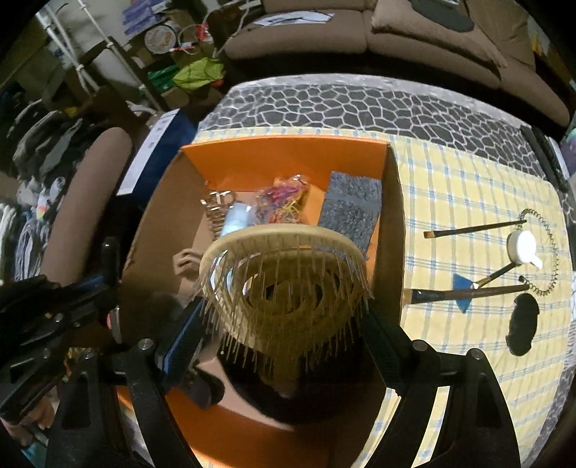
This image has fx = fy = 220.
Question: What's the camera's distance to the spot at pixel (x=458, y=340)?
Answer: 167 millimetres.

Question: Check the photo: how much farther is the spot at pixel (x=350, y=75) than the spot at pixel (x=466, y=287)?
Answer: 174 millimetres.

Question: In this picture, how far from the camera is the spot at pixel (x=208, y=174)?
Answer: 274 millimetres.

Question: So how far is the spot at pixel (x=208, y=174) from the spot at pixel (x=350, y=75)?
Answer: 364 millimetres.

Question: How much greater is the camera distance to the spot at pixel (x=154, y=138) than to the spot at pixel (x=261, y=164)?
Answer: 426 millimetres.

Question: Are the camera and the spot at pixel (x=223, y=376) separated by more than 500 millimetres?
Answer: No.

